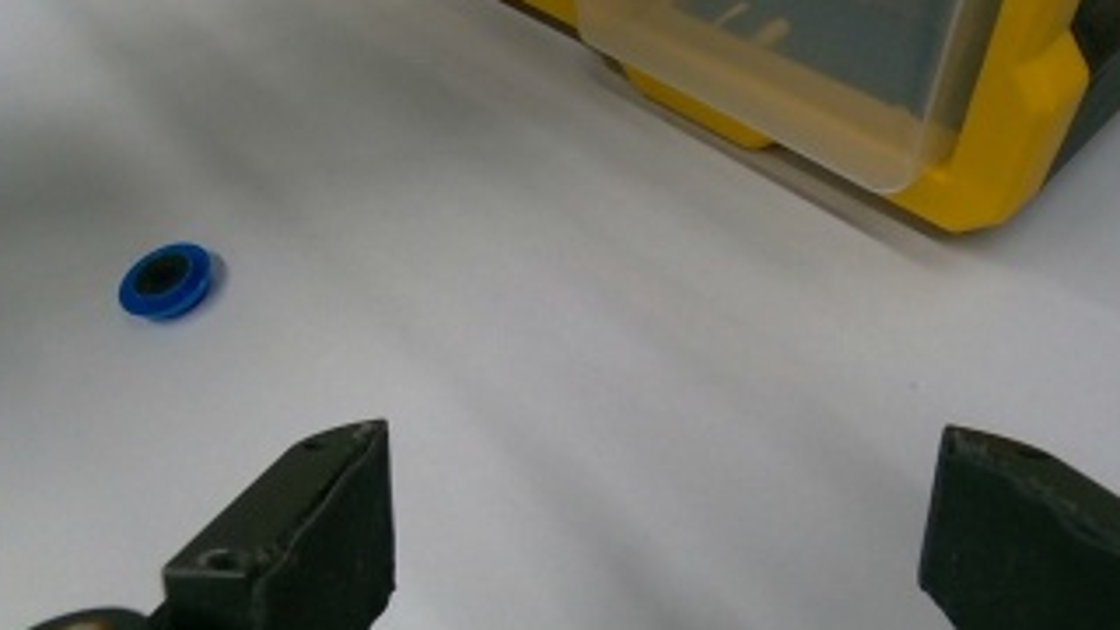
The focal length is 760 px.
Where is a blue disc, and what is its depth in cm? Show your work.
Pixel: (169, 278)
Edge pixels: (132, 311), (205, 252)
Span in the image = sqrt((205 - 132)^2 + (311 - 252)^2) = 94 px
Physical span: about 2.8 cm
Distance = focal length * physical span / span in the image = 760 * 2.8 / 94 = 22.6 cm
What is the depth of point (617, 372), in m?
0.194
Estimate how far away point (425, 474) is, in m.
0.187
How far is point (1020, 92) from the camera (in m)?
0.157
